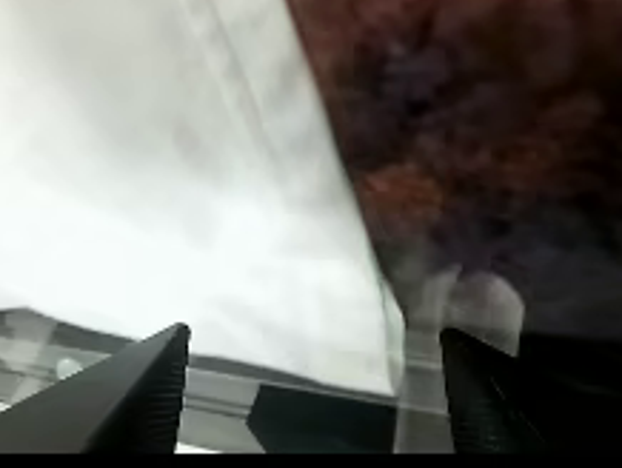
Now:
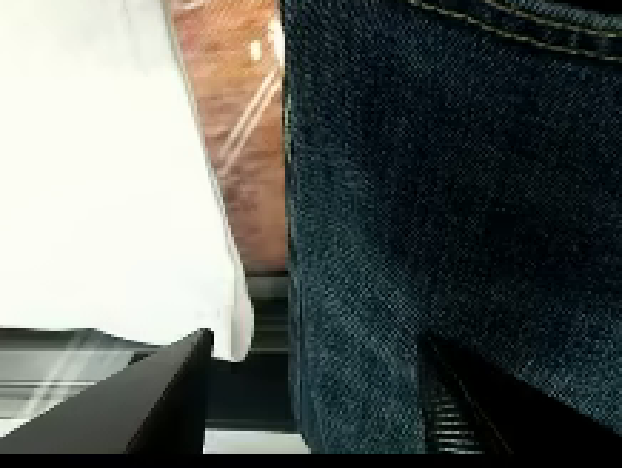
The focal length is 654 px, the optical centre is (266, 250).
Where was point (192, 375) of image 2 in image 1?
on the gripper
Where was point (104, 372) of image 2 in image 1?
[229, 406]
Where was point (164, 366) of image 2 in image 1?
on the gripper
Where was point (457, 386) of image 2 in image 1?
on the gripper
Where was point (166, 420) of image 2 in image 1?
on the gripper
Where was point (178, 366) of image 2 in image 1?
on the gripper
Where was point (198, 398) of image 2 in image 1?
on the gripper
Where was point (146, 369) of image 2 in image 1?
on the gripper
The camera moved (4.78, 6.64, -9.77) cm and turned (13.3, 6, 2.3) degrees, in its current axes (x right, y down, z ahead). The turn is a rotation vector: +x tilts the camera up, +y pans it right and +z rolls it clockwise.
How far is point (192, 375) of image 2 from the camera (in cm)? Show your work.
In image 1: it moves with the camera, so can't triangulate
Estimated depth ≈ 15.1 cm
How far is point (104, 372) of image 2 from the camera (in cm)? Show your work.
In image 1: (229, 406)
Lens distortion: small
With the camera's turn undone = (229, 406) rotated by (-13.3, -6, -2.3) degrees = (163, 585)
Shift in y = 585 − 372 = 213 px
Pixels from centre = 585 − 250 = 335 px
Depth = (focal length × move down − pixels from centre × move ahead) ÷ shift = (654 × 6.64 − 335 × (-9.77)) ÷ 213 = (4342.56 − (-3272.95)) ÷ 213 = 7615.51 ÷ 213 = 35.8 cm
